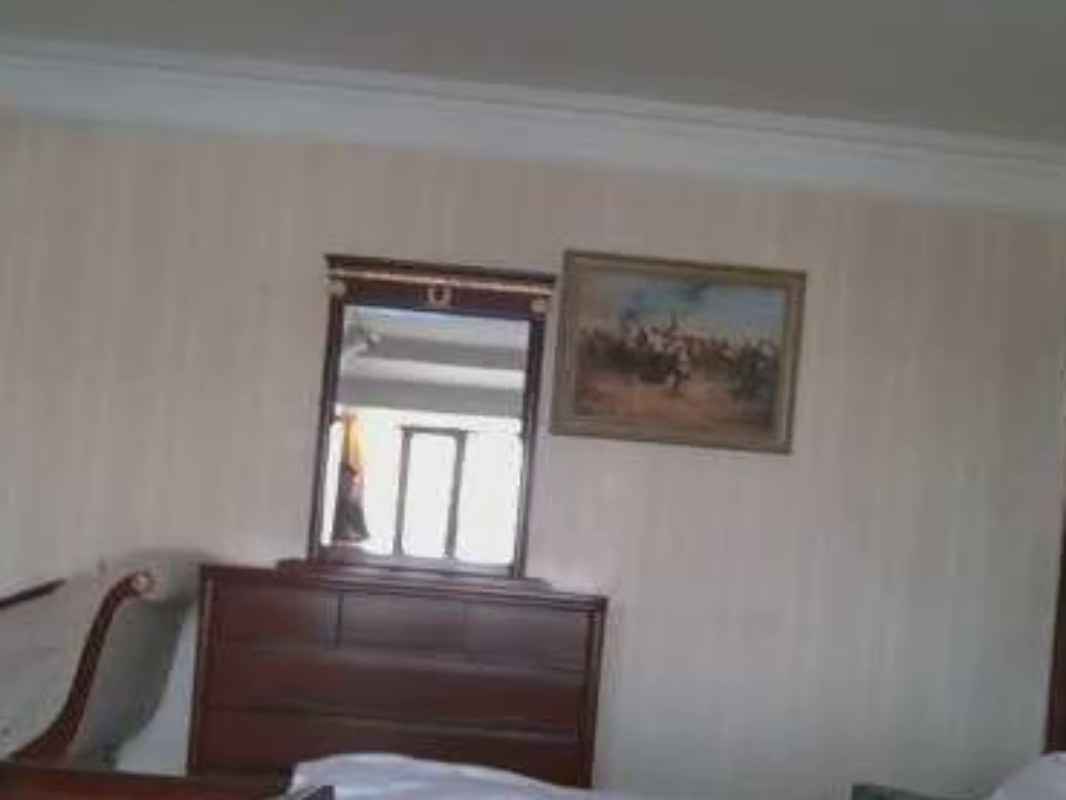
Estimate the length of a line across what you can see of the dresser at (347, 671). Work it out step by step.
Real size ≈ 113.9 cm
Endpoints: (197, 668), (598, 678)
Size in pixels = √((598 - 197)² + (678 - 668)²) = 401 px
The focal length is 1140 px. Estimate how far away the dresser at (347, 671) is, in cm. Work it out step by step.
Depth = focal length × real size / size in pixels = 1140 × 113.9 / 401 = 323.8 cm
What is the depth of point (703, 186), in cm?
376.0
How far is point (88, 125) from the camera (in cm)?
365.0
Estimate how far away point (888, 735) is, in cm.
377.3
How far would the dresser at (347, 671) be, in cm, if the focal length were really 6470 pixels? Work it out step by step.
Depth = focal length × real size / size in pixels = 6470 × 113.9 / 401 = 1837.7 cm
